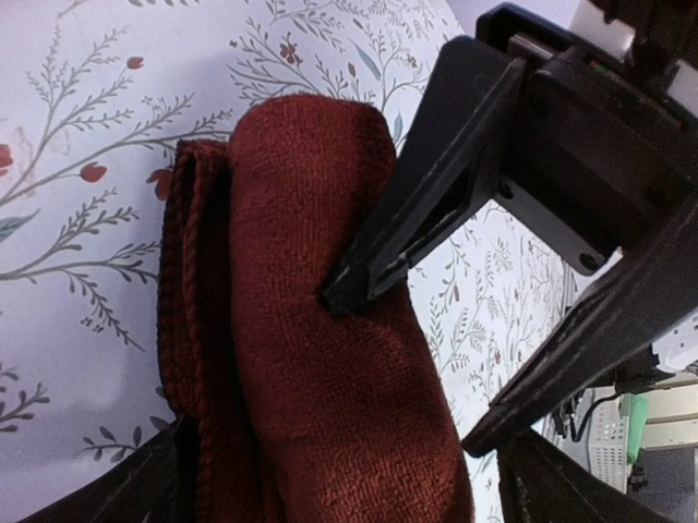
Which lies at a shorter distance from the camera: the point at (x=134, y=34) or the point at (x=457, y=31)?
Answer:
The point at (x=134, y=34)
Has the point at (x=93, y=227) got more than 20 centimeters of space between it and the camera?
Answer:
No
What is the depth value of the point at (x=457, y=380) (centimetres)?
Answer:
21.3 centimeters
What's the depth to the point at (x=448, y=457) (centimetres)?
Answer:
8.2 centimeters
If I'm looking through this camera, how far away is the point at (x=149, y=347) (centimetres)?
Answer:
9.4 centimeters
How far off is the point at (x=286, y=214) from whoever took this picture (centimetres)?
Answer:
8.6 centimeters
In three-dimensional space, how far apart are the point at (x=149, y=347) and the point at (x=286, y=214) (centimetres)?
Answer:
5.6 centimeters
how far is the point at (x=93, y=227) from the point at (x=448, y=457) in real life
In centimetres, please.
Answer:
11.4 centimeters
